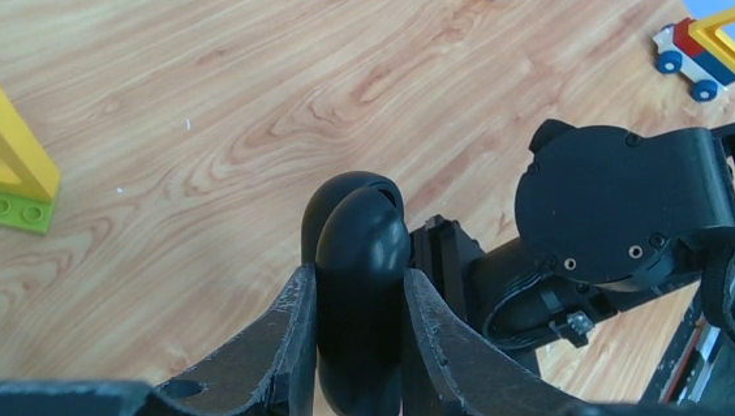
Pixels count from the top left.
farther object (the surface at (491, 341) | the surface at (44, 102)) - The surface at (44, 102).
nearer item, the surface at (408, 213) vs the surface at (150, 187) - The surface at (150, 187).
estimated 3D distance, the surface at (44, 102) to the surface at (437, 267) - 10 in.
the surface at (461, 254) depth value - 12 in.
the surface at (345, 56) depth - 18 in.
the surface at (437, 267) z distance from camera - 12 in.
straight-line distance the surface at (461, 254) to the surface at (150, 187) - 8 in.
